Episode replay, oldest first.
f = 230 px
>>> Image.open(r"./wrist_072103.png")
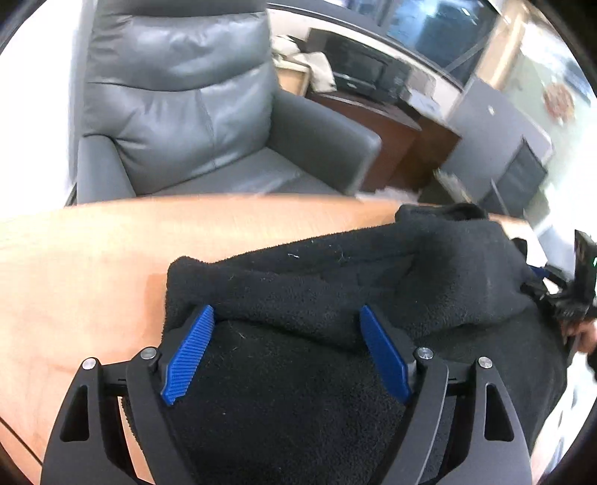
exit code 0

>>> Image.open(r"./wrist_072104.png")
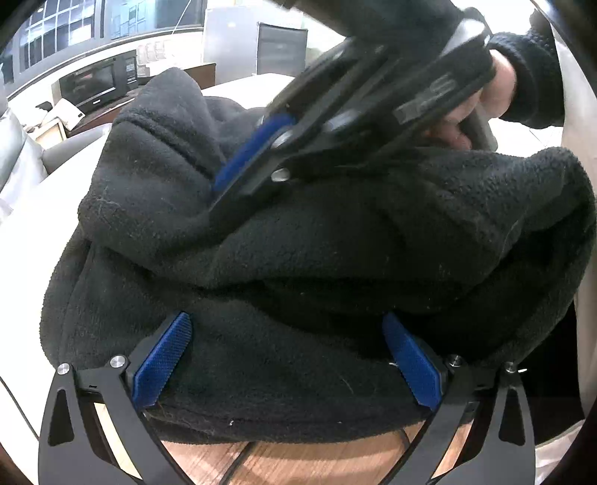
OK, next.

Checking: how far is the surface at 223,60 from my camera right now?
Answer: 133.0 centimetres.
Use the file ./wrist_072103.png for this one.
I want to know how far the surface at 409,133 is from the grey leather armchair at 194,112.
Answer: 112.9 centimetres.
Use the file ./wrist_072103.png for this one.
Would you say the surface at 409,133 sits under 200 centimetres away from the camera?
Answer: Yes.
